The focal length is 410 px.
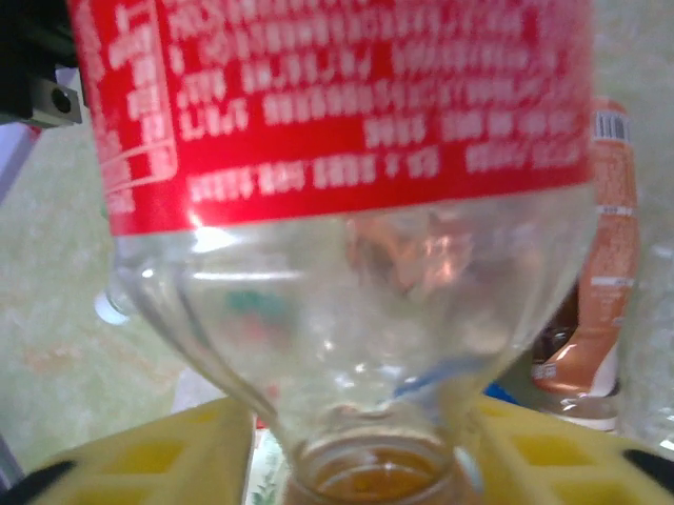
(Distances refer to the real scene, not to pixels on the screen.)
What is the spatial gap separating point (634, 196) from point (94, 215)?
0.473 metres

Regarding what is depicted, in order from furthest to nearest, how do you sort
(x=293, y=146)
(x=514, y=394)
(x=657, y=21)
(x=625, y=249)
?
(x=657, y=21) > (x=514, y=394) > (x=625, y=249) > (x=293, y=146)

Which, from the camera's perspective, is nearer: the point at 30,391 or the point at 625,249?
the point at 625,249

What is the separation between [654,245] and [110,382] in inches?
16.13

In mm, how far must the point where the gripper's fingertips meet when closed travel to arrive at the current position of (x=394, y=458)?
25

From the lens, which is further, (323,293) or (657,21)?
(657,21)

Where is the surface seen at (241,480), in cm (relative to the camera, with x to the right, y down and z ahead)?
(-2.1, 4.8, 8.5)

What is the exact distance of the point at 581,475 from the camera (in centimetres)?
5.7

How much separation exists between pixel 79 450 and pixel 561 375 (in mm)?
184

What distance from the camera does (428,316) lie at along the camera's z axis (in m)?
0.067

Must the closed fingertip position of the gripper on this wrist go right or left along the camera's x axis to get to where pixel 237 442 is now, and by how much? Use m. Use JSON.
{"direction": "left", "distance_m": 0.022}

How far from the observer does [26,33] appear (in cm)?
9.2

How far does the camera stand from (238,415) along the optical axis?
0.083 m

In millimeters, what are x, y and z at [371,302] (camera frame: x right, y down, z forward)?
(5, 8, 66)

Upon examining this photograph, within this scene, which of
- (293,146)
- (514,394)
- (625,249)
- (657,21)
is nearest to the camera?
(293,146)

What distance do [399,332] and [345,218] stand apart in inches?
0.82

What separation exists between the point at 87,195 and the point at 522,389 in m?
0.469

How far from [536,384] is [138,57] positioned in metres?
0.201

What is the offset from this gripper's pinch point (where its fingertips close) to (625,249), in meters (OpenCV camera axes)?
(0.123, -0.038, 0.084)

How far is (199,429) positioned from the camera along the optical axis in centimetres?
7.3

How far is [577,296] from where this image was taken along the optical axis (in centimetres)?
17.8

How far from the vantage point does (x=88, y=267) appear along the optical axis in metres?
0.416

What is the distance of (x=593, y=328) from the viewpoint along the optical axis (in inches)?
7.00

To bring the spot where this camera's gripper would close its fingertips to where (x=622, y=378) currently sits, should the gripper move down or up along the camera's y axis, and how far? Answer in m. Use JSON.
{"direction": "down", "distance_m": 0.026}

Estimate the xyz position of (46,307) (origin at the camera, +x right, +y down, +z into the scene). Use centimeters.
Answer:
(-30.9, 5.8, 42.8)

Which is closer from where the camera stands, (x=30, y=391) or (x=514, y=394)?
(x=514, y=394)

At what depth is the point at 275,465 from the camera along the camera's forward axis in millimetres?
252
